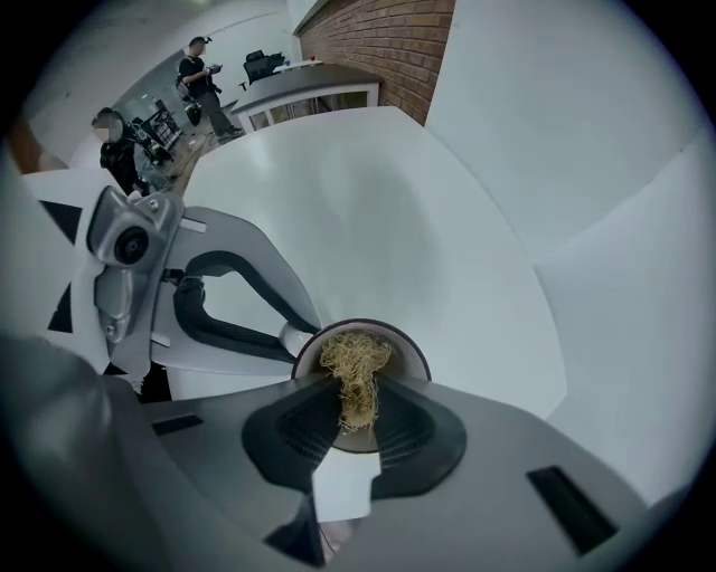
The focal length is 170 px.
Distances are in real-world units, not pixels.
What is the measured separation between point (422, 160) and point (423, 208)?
0.14 meters

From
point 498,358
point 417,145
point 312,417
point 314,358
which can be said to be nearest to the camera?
point 312,417

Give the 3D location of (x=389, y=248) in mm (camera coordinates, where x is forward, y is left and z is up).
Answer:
(221, -40, 50)

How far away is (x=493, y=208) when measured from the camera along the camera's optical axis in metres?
0.25

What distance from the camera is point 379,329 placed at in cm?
11.0

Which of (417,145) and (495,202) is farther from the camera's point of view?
(417,145)

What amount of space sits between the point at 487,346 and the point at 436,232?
0.17m

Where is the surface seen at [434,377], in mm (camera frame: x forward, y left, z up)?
(175, -88, -107)

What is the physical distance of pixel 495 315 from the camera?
0.19 metres

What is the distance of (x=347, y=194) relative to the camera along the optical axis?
247mm

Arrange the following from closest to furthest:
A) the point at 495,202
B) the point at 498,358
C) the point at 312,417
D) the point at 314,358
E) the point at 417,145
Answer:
1. the point at 312,417
2. the point at 314,358
3. the point at 498,358
4. the point at 495,202
5. the point at 417,145

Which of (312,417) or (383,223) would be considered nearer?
(312,417)

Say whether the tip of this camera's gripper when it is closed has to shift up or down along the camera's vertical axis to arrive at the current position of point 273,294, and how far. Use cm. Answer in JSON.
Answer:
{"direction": "up", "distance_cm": 4.8}

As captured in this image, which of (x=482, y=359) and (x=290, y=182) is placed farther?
(x=290, y=182)

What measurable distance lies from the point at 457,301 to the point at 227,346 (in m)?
0.24

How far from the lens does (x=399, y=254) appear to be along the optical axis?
0.22 metres

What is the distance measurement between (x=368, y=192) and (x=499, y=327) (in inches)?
10.96

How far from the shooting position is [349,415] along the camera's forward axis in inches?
3.71

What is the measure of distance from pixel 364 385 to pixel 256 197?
32.7 centimetres

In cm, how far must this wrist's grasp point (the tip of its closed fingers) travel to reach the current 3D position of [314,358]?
2.4

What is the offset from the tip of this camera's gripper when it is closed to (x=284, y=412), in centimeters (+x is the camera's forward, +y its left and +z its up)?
(-5.5, 2.1, 0.5)

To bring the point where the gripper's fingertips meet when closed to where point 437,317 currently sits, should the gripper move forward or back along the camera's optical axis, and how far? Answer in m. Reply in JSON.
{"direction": "forward", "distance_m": 0.088}

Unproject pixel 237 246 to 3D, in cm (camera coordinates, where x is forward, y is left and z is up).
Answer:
(8.4, 7.0, 2.3)

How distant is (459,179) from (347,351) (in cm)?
35.6

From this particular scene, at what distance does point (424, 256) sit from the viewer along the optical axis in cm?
21.8

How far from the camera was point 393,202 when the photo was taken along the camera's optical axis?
243mm

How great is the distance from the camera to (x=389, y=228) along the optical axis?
23.0cm
